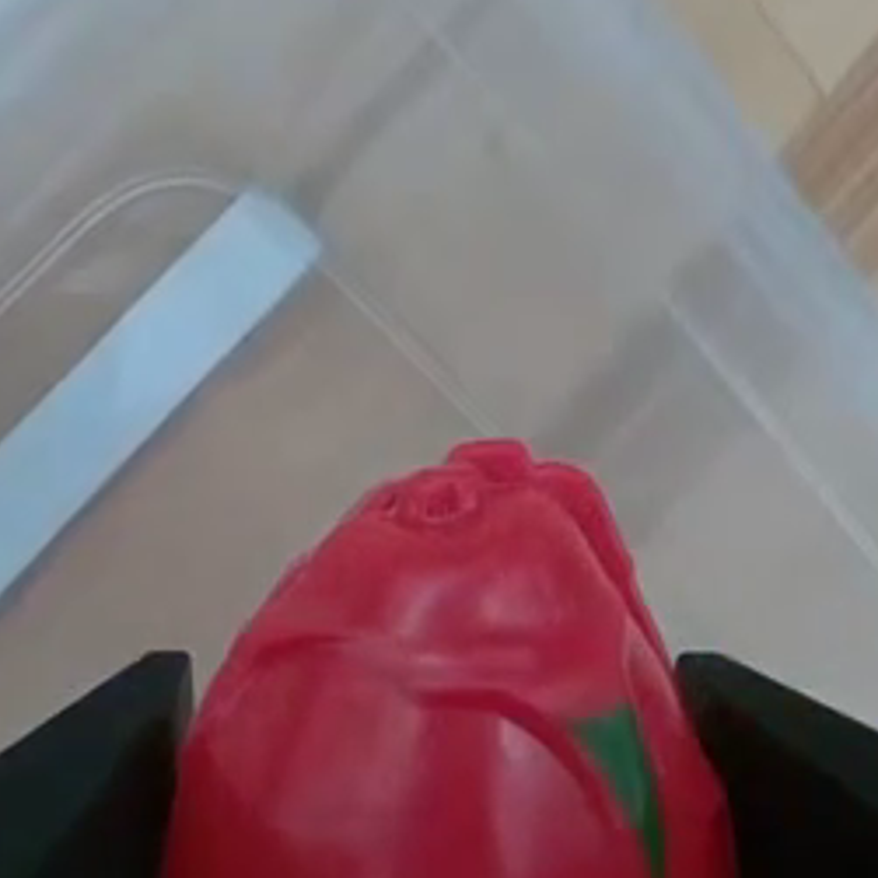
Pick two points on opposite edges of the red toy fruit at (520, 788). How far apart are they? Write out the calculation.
Actual size ≈ 4.2 cm
Edges: (180, 788), (718, 788)
Size in pixels = 718 − 180 = 538 px
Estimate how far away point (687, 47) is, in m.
0.155
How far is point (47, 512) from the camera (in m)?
0.137
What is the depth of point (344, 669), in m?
0.081
